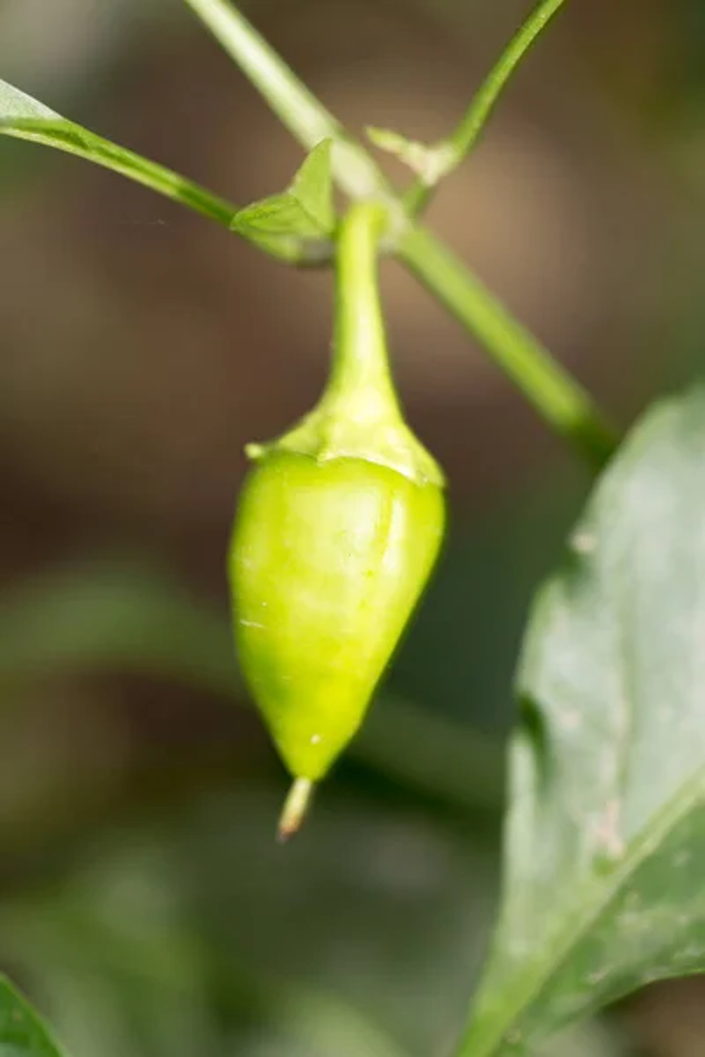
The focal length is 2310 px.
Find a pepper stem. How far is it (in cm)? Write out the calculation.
Location: (360, 321)
Edges: (358, 203), (365, 418)
Apparent span = √((365 − 358)² + (418 − 203)²) = 215 px
True span ≈ 1.6 cm
Depth = focal length × true span ÷ apparent span = 2310 × 1.6 ÷ 215 = 17.2 cm
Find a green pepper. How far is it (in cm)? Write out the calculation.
Location: (335, 538)
Edges: (288, 834), (378, 210)
Apparent span = √((378 − 288)² + (834 − 210)²) = 630 px
True span ≈ 4.6 cm
Depth = focal length × true span ÷ apparent span = 2310 × 4.6 ÷ 630 = 16.9 cm
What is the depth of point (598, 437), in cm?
19.8
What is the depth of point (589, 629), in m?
0.185
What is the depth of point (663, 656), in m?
0.183
